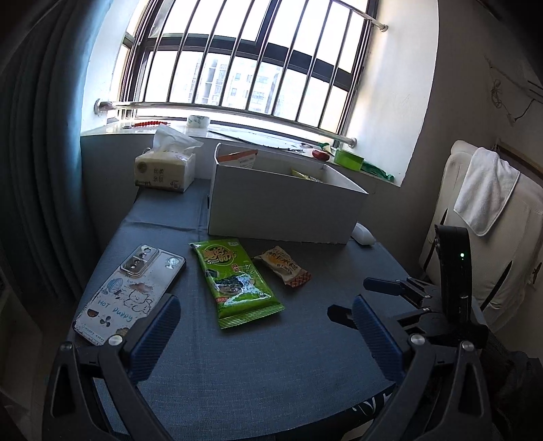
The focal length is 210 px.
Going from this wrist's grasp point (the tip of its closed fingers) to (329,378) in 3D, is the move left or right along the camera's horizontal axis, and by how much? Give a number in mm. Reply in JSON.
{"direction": "right", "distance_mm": 65}

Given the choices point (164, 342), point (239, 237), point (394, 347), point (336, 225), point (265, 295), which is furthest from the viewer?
point (336, 225)

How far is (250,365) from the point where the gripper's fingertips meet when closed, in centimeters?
10.2

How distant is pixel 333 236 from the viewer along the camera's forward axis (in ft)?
1.330

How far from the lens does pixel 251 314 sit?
0.218 meters

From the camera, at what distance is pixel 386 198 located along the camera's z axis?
0.745 meters

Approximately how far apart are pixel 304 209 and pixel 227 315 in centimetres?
22.1

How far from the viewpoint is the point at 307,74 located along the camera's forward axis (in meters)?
0.790

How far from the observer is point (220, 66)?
28.18 inches

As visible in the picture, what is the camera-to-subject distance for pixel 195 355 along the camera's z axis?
0.167 m

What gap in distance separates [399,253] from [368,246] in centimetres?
69.9

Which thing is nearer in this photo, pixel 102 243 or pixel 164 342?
pixel 164 342

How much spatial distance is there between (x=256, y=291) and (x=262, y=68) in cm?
100.1

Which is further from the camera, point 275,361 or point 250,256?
point 250,256

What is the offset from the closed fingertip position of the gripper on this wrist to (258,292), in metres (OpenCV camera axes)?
(-0.011, 0.033, 0.111)

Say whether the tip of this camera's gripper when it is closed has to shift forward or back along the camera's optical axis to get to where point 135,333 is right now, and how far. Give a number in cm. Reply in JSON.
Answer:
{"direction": "back", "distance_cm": 6.4}

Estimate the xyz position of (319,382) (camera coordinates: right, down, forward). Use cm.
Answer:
(5.3, 14.9, 16.8)

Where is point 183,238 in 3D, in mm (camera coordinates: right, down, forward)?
(-132, 6, 310)

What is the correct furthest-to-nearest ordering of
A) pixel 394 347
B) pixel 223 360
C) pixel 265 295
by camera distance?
pixel 265 295
pixel 223 360
pixel 394 347

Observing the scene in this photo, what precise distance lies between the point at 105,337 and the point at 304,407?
198mm

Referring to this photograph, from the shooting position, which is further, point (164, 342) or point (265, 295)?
point (265, 295)

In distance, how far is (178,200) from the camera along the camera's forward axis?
1.360ft

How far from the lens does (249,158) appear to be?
37.3cm

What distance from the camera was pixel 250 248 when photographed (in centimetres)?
33.6

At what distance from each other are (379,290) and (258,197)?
222 millimetres

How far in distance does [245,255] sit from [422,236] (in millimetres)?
1085

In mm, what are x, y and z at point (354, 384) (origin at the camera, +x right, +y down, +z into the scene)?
(94, 161, 168)
